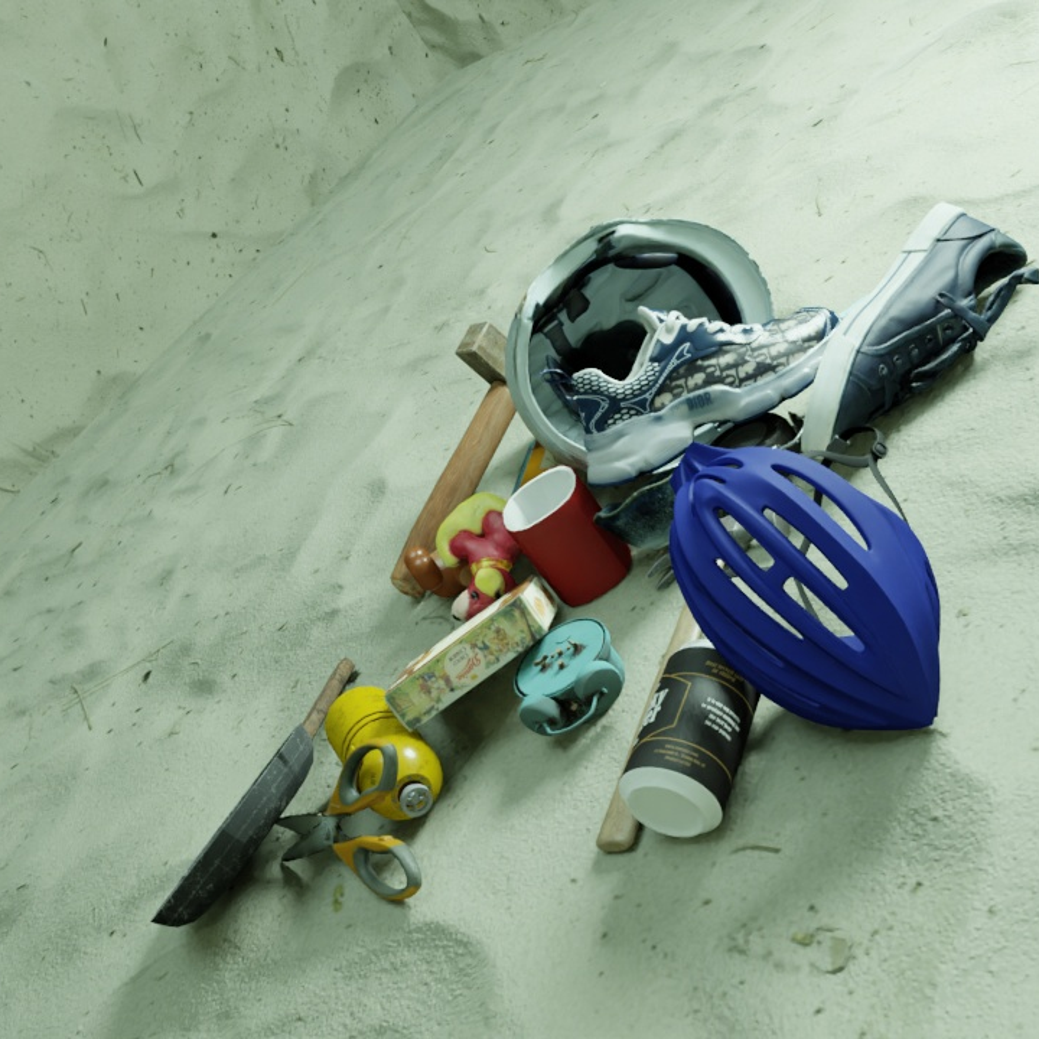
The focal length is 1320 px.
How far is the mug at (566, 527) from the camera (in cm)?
121.9
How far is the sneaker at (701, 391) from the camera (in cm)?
117.2
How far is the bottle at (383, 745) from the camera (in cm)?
111.9
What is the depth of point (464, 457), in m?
1.411
